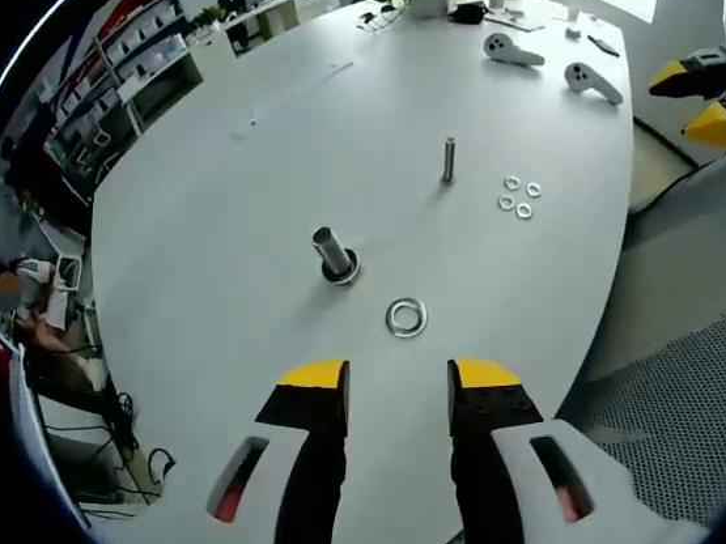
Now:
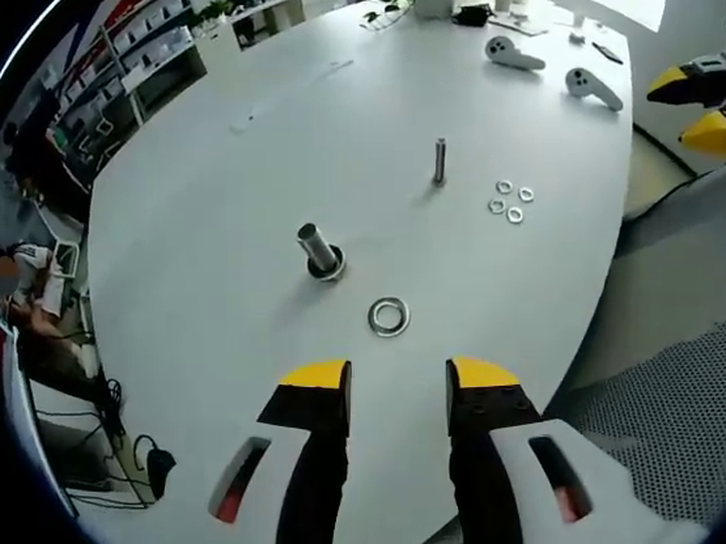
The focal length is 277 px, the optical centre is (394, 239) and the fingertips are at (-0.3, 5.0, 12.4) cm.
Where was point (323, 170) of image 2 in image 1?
[330, 173]
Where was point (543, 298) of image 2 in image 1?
[554, 294]
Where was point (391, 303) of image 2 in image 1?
[408, 304]
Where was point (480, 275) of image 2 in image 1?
[493, 272]
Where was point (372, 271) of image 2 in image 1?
[385, 272]
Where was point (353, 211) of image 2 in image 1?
[364, 213]
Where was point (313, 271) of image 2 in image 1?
[327, 274]
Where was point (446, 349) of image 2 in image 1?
[455, 350]
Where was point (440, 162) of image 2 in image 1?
[449, 161]
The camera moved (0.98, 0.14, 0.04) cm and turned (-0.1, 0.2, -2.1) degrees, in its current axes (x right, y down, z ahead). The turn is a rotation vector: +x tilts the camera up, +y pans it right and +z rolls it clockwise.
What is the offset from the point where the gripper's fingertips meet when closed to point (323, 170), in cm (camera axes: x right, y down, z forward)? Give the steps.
Match in image 1: (330, 173)
Lens distortion: small
Without the rotation = (330, 173) rotated by (0.1, -0.2, 2.1) degrees = (331, 170)
Shift in x = 331 − 323 = 8 px, too small to triangulate
Depth by eye ≈ 32.2 cm
Right of the camera ≈ -8.5 cm
Down from the camera ≈ -8.3 cm
From the fingertips = (right, down, depth) − fingertips = (-8.5, -8.3, 32.2) − (-0.3, 5.0, 12.4) = (-8.2, -13.3, 19.8) cm
Would the fingertips close on that exact spot? no
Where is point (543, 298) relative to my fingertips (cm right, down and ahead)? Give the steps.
Match in image 1: (554, 294)
Lens distortion: too large to triangulate
Depth by eye ≈ 22.0 cm
Right of the camera ≈ 13.5 cm
Down from the camera ≈ 5.4 cm
From the fingertips = (right, down, depth) − fingertips = (13.5, 5.4, 22.0) − (-0.3, 5.0, 12.4) = (13.8, 0.4, 9.6) cm
Would the fingertips close on that exact spot? no
